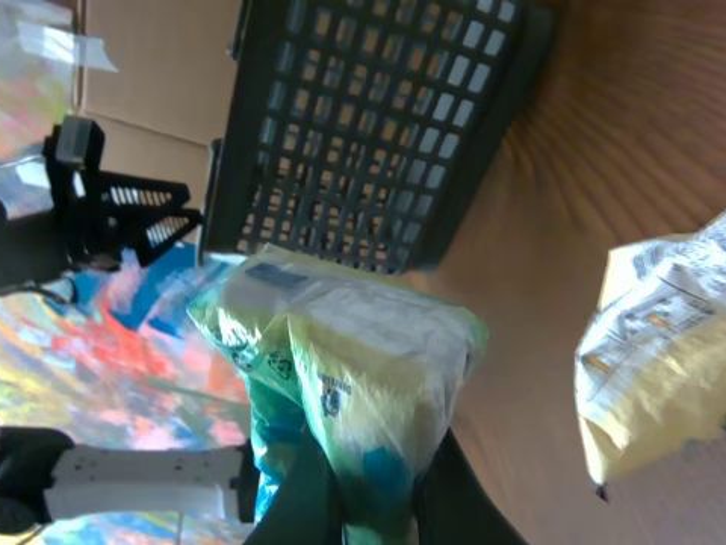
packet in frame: Yes.
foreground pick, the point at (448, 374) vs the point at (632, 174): The point at (448, 374).
